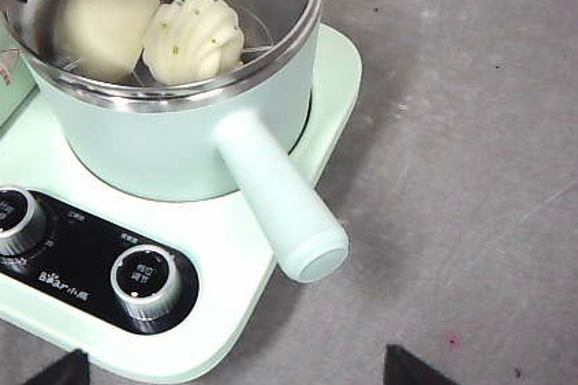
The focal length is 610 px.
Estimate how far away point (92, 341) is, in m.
0.305
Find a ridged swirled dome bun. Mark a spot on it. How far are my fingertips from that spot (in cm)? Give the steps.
Where the fingertips would meet: at (238, 368), depth ~ 12.3 cm
Ridged swirled dome bun: at (193, 38), depth ~ 32.1 cm
Ahead = object depth - fingertip depth = 32.1 - 12.3 = 19.8 cm
Right of the fingertips ~ -2.2 cm
Down from the fingertips ~ -12.4 cm
Total distance = sqrt(ahead**2 + right**2 + down**2) = sqrt(19.8**2 + (-2.2)**2 + (-12.4)**2) = 23.5 cm
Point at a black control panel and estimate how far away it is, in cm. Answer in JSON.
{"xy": [81, 262], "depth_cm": 32.6}
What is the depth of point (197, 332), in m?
0.304
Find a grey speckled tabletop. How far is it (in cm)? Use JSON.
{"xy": [496, 101], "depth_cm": 43.9}
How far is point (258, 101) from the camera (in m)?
0.290
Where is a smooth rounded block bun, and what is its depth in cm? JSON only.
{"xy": [104, 21], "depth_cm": 32.6}
